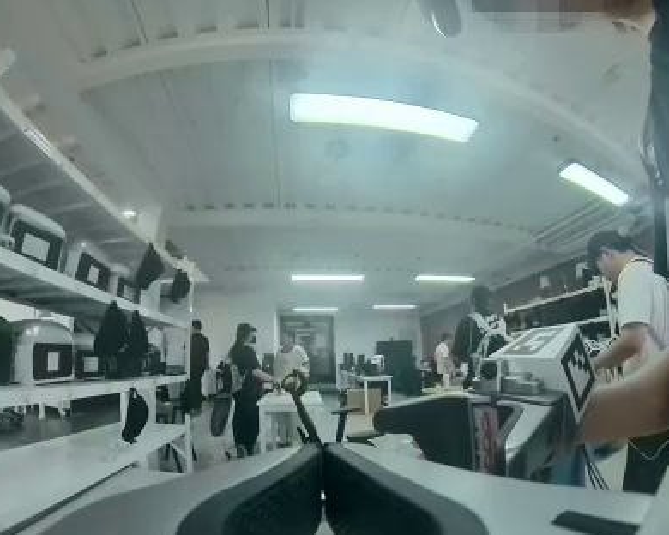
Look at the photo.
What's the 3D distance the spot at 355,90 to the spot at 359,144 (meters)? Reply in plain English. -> The spot at 355,90 and the spot at 359,144 sit about 0.555 meters from each other.
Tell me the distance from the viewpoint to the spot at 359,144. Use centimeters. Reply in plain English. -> Measured from the camera, the spot at 359,144 is 223.3 centimeters away.
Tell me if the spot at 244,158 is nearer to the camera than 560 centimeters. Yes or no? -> yes
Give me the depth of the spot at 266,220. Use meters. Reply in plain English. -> The spot at 266,220 has a depth from the camera of 3.037 meters.
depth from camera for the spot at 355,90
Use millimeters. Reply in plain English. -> The camera sees the spot at 355,90 at a depth of 1711 millimeters.
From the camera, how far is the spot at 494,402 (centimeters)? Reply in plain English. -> The spot at 494,402 lies at roughly 18.8 centimeters from the camera.
